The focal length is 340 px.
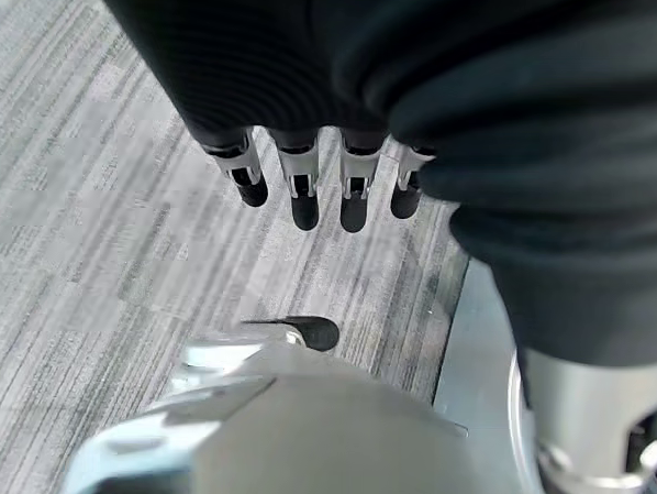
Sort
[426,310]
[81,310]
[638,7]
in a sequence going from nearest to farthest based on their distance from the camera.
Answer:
[638,7]
[81,310]
[426,310]

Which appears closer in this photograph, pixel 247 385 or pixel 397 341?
pixel 247 385

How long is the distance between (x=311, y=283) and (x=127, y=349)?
0.297m

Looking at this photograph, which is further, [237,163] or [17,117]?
[17,117]

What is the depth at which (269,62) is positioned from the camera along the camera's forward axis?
7.4cm

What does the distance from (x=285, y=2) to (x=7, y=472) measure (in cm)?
67.2

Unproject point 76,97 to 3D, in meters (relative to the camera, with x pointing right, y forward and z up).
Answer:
(-0.407, 0.578, 0.240)

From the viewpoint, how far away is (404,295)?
636 mm

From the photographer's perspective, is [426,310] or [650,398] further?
[426,310]

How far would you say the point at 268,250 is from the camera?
1.963 feet

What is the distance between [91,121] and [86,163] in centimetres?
7.2

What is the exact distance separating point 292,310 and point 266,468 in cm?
47.9

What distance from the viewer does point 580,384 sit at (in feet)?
0.222

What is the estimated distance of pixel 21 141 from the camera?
1.793 feet

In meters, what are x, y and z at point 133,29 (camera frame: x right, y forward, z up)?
(-0.038, 0.071, 0.043)

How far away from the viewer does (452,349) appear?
0.605 m

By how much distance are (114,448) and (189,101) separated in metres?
0.119

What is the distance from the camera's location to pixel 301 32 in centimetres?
6.5

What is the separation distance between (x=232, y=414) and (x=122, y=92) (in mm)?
646

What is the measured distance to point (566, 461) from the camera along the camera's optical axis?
0.082 metres

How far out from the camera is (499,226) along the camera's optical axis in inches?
2.48

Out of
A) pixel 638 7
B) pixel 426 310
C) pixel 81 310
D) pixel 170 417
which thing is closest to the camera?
pixel 638 7

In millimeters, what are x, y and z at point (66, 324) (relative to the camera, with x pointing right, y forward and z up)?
(-383, 509, -113)
